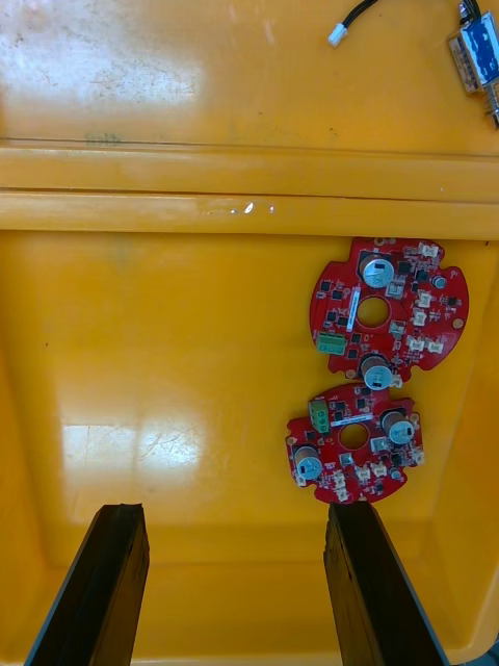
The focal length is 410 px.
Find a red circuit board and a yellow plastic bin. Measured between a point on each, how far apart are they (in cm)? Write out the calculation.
Red circuit board: pixel (426, 313), depth ≈ 23.8 cm
Yellow plastic bin: pixel (168, 331), depth ≈ 25.2 cm
Gap in the image plane ≈ 15.3 cm
Depth gap = 25.2 − 23.8 = 1.4 cm
Distance = √(gap in the image plane² + depth gap²) = √(15.3² + 1.4²) = 15.4 cm
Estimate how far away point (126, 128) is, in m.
0.21
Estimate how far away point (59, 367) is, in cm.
25.9
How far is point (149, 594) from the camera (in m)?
0.31
